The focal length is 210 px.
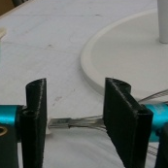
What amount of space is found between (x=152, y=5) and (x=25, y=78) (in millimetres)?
251

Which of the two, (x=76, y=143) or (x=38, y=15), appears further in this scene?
(x=38, y=15)

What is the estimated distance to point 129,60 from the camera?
242mm

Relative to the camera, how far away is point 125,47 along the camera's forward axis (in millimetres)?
268

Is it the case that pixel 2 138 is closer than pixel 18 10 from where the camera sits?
Yes

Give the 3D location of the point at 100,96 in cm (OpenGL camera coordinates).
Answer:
(1.6, -1.3, -22.4)

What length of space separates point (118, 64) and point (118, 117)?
0.523 feet

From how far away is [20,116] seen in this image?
2.77 inches

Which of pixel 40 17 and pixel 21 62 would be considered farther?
pixel 40 17

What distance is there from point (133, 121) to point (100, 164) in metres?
0.100

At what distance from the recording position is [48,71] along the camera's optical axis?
0.289 m

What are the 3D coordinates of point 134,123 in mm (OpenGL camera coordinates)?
(17, -14, -74)

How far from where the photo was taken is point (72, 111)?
0.706 ft

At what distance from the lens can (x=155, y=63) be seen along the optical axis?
0.746 feet

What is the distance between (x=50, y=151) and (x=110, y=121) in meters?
0.101

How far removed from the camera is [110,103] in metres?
0.098

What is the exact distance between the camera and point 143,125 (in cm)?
7.4

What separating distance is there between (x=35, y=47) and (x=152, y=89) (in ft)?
0.770

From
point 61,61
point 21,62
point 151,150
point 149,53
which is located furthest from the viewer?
point 21,62

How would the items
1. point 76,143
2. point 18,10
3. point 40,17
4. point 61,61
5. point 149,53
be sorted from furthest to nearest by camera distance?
point 18,10
point 40,17
point 61,61
point 149,53
point 76,143

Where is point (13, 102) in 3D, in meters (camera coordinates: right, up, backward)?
(-0.087, -0.023, -0.250)

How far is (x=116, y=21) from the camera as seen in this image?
33.4 centimetres

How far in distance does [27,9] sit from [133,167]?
591 millimetres
